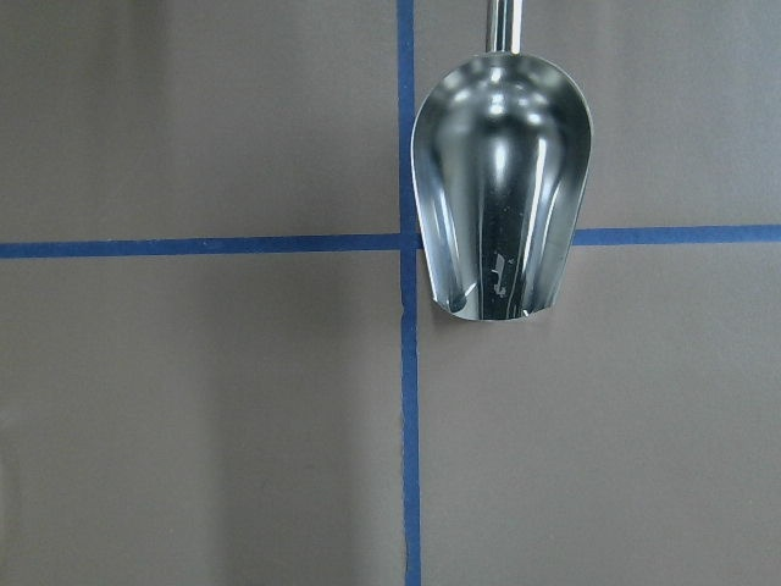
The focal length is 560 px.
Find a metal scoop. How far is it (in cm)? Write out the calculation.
Pixel: (500, 183)
Edge pixels: (411, 160), (588, 160)
Size in pixels = 588 - 411 = 177 px
Actual size ≈ 9.5 cm
Distance from the camera = focal length * actual size / size in pixels = 560 * 9.5 / 177 = 30.1 cm
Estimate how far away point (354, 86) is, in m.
0.348
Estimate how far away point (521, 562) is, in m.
0.344
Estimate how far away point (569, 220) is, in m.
0.310
